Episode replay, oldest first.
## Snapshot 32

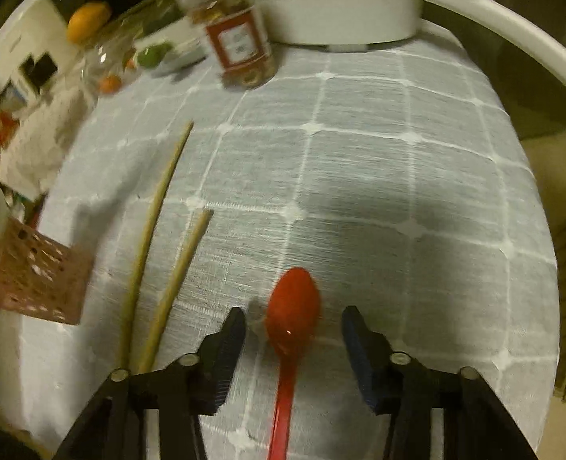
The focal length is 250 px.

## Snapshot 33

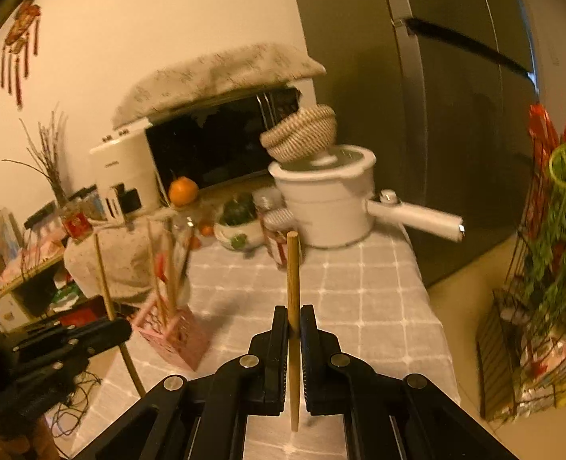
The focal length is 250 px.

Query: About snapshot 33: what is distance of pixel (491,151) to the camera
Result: 52.9 cm
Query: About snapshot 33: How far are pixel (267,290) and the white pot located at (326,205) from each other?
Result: 19.9 cm
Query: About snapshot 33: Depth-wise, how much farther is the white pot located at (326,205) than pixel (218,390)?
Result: 40.7 cm
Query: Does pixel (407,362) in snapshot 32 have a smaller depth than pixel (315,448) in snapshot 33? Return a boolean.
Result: true
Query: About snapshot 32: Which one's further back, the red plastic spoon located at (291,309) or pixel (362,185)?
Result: pixel (362,185)
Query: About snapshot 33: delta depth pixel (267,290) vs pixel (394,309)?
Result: 10.7 cm
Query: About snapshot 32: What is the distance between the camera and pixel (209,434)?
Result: 10.3 cm
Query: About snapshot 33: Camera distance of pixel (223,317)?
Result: 42.3 cm
